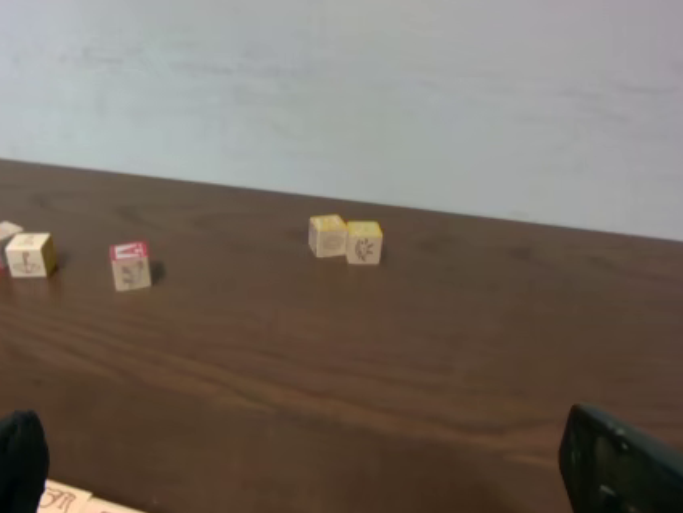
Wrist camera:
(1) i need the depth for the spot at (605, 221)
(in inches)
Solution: ~22.6 inches
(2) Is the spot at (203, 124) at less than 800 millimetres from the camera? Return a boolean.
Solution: true
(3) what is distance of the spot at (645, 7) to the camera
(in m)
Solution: ~0.481 metres
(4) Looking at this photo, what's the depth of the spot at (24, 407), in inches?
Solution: ~12.0 inches
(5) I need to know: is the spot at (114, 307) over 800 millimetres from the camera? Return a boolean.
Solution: false
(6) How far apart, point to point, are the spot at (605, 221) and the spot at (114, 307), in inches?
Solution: ~19.5 inches
